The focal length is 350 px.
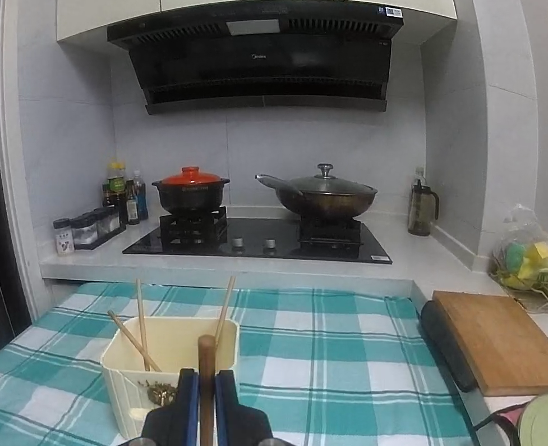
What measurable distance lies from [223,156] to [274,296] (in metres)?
0.72

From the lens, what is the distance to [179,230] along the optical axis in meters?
1.04

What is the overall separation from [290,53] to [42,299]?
109.8 centimetres

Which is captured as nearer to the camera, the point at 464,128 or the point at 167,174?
the point at 464,128

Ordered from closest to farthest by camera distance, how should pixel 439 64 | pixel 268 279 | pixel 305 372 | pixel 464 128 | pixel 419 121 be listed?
pixel 305 372, pixel 268 279, pixel 464 128, pixel 439 64, pixel 419 121

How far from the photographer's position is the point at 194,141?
131.2 cm

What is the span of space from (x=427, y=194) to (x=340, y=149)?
1.180 feet

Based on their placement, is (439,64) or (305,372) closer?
(305,372)

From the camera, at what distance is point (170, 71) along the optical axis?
108.6cm

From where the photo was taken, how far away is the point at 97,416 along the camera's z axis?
1.251ft

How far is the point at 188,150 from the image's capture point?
4.340ft

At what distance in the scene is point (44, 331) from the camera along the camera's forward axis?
1.907 ft

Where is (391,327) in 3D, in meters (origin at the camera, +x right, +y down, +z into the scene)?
(0.250, 0.202, 0.665)

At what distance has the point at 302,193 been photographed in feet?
3.04

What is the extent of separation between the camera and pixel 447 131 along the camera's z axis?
1.03 meters

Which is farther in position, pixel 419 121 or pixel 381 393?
pixel 419 121

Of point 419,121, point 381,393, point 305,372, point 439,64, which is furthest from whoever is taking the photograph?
point 419,121

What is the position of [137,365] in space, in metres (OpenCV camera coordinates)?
(-0.186, 0.196, 0.419)

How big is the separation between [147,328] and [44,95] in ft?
2.84

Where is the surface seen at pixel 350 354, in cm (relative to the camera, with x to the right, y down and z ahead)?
(14.3, 22.3, 57.1)

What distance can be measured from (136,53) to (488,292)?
49.37 inches

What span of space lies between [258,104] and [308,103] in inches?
7.06

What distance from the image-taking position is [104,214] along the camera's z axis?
1066 millimetres
